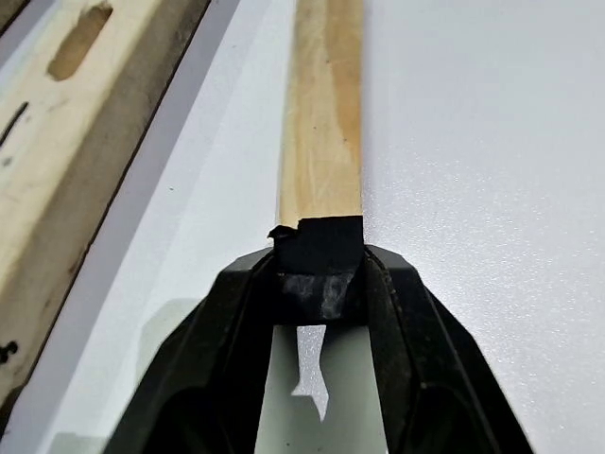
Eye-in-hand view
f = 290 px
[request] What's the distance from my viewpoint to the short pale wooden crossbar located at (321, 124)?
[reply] 0.112 m
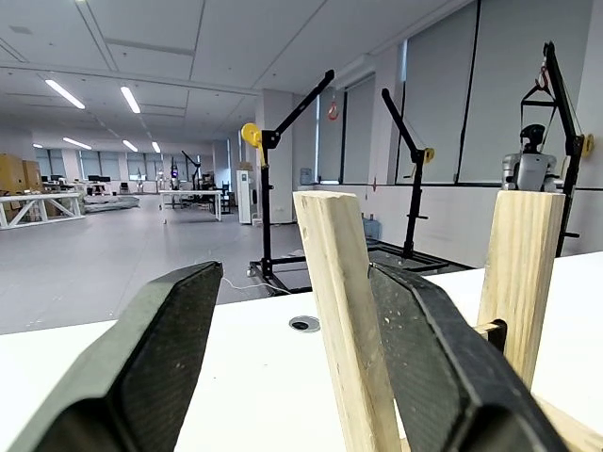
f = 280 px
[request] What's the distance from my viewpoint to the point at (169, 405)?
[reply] 0.064 m
